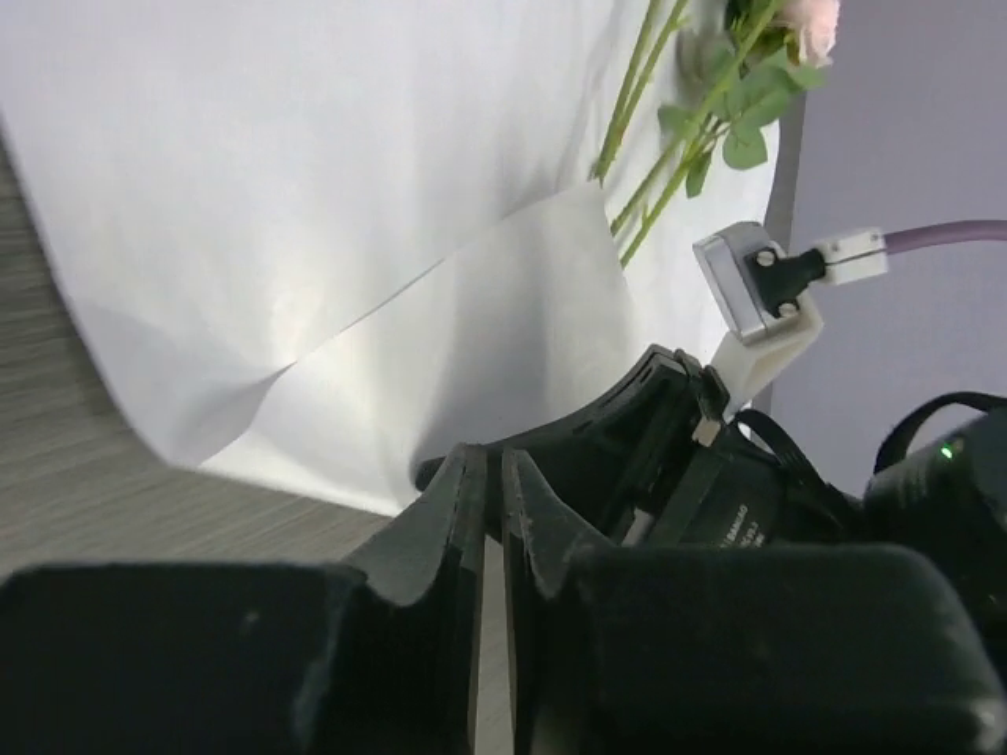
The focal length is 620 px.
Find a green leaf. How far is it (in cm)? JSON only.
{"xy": [746, 150], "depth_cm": 40.7}
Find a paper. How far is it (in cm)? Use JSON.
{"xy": [271, 184], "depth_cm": 20.6}
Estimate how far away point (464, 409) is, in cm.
29.8
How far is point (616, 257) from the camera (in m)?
0.37
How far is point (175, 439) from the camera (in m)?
0.20
